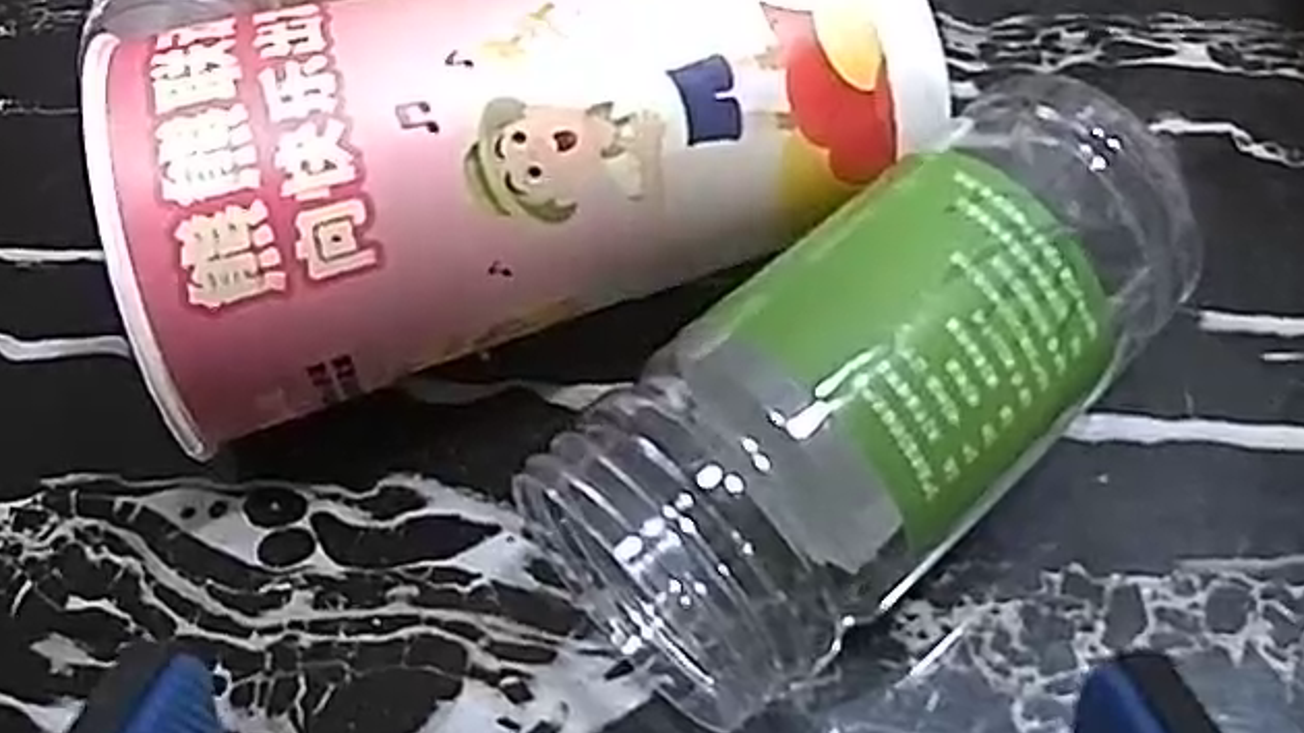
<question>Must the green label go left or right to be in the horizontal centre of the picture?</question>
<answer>left</answer>
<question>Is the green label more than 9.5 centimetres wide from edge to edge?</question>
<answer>no</answer>
